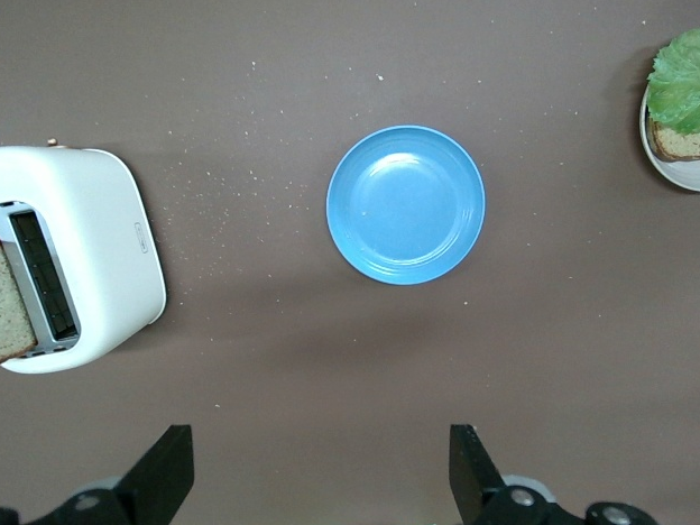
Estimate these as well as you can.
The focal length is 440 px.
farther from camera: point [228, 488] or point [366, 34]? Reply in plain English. Point [228, 488].
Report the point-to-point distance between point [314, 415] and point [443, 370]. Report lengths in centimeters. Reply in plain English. That's roughly 19.6 cm.
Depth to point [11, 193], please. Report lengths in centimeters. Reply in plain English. Looks like 39.5 cm.
